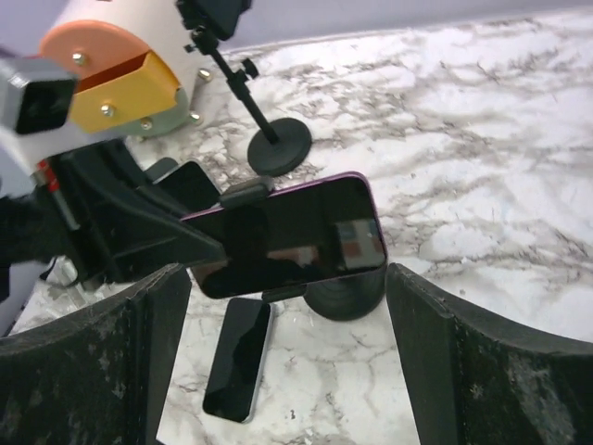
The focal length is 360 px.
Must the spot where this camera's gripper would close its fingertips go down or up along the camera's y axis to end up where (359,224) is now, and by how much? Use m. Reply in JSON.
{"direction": "up", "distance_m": 0.020}

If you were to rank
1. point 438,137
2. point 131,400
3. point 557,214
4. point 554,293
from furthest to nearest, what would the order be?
point 438,137 > point 557,214 > point 554,293 > point 131,400

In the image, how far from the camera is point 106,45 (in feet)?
1.841

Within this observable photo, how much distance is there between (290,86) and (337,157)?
209mm

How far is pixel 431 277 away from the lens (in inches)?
16.26

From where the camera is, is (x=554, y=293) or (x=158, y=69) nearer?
(x=554, y=293)

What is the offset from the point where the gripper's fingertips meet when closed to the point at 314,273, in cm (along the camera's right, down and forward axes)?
(1.6, 1.4, 10.5)

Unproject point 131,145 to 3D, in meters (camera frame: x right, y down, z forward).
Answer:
(-0.369, -0.176, 0.792)

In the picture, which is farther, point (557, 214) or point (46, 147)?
point (557, 214)

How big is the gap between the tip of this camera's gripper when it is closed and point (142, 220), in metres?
0.146

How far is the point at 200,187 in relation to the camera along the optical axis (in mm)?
501

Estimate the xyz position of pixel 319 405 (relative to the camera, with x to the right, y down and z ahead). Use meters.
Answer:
(0.022, 0.199, 0.398)

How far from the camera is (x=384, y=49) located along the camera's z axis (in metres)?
0.616

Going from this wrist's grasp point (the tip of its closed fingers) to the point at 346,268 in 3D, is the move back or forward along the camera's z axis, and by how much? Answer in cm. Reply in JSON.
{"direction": "forward", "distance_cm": 9.8}

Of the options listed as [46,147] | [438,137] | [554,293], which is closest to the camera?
[46,147]

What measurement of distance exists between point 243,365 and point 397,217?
0.268 metres

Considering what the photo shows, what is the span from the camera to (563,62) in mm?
470

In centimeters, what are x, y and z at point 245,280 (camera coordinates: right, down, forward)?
(-4.0, 4.0, 26.5)

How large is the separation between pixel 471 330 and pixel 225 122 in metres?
0.677

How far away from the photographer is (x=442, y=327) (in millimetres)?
89

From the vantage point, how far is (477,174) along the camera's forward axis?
44.7cm

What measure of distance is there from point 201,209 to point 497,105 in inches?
16.76

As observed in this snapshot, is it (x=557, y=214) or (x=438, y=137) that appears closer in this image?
(x=557, y=214)

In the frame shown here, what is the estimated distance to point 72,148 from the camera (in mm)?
258

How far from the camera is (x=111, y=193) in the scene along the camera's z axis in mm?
241

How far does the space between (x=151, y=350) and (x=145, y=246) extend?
0.163m

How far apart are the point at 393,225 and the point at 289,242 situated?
0.813 ft
